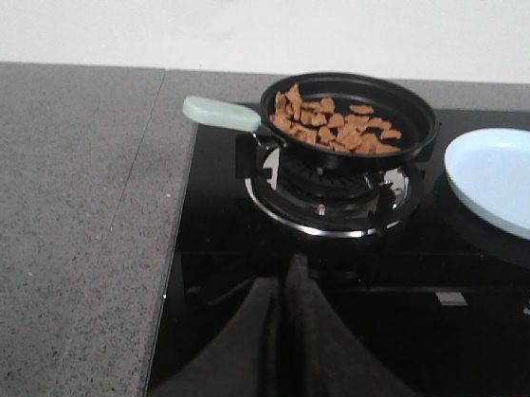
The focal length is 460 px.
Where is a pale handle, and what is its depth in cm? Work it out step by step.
Pixel: (219, 112)
Opposite edges: (183, 107), (261, 122)
Span in the image = sqrt((261 - 183)^2 + (122 - 107)^2) = 79 px
Physical span ≈ 6.4 cm
Distance = focal length * physical span / span in the image = 460 * 6.4 / 79 = 37.3 cm
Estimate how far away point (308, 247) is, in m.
0.410
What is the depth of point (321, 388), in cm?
7.2
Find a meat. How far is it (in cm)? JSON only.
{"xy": [331, 122], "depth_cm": 44.5}
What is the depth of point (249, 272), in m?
0.384
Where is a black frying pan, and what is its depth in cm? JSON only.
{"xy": [351, 124], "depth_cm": 43.5}
